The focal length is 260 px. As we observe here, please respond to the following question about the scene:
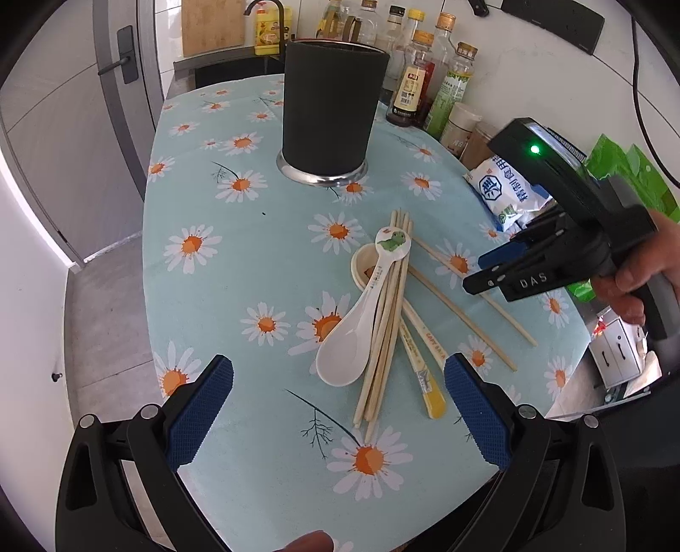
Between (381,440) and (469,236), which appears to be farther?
(469,236)

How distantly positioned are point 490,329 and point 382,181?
21.8 cm

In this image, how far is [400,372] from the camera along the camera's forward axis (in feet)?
0.643

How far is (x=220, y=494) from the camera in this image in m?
0.127

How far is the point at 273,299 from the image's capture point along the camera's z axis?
0.700ft

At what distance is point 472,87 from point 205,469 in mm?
629

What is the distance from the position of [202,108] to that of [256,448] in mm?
585

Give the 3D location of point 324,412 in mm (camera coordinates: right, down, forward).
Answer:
(-12, 92, 173)

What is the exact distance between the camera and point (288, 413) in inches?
6.65

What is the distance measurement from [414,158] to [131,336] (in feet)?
4.439

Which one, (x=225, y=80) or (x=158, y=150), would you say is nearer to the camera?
(x=158, y=150)

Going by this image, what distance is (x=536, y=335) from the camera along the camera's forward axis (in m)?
0.231

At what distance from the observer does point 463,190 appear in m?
0.339

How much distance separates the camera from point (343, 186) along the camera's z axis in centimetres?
29.9

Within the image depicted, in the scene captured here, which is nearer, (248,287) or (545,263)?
(545,263)

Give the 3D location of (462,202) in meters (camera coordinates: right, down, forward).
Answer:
(0.168, -0.113, 0.323)

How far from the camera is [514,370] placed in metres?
0.206
